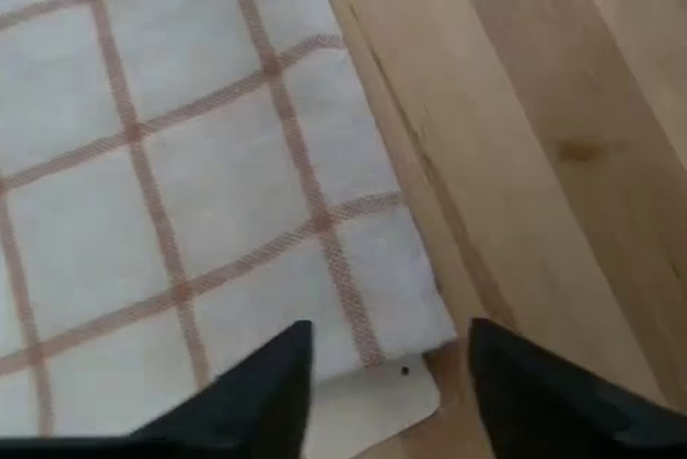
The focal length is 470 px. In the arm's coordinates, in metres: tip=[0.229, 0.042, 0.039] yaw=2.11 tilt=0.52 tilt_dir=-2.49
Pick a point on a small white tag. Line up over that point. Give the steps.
Small white tag: at (373, 420)
Spot straight below the gripper: (392, 339)
Gap right in the picture ≈ -0.006 m
Gap up in the picture ≈ -0.026 m
Picture right, in the arm's axes = (cos(yaw), sin(yaw)) = (cos(2.11), sin(2.11)) = (-0.513, 0.858)
Picture up, in the arm's axes = (-sin(yaw), cos(yaw)) = (-0.858, -0.513)
Move = gap right · picture right + gap up · picture up = -0.006 · (-0.513, 0.858) + (-0.026) · (-0.858, -0.513) = (0.025, 0.008) m
Goal = tip + move = (0.229, 0.042) + (0.025, 0.008) = (0.254, 0.050) m
Distance to move = √(0.025² + 0.008²) = 0.026 m
Already lined up (within 0.02 m)? 0.026 ≥ 0.02, so no
